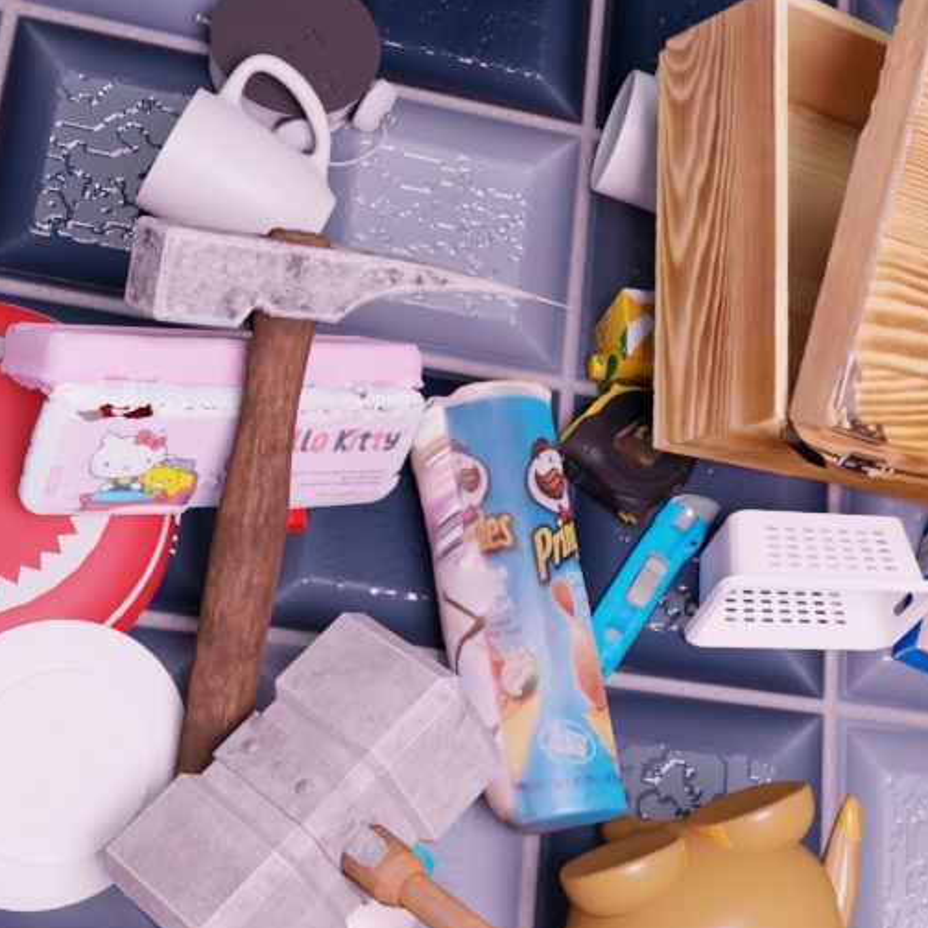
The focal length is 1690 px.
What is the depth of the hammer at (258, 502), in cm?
81.6
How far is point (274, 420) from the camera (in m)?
0.890
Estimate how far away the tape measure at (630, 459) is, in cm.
94.4
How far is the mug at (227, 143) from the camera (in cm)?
91.0
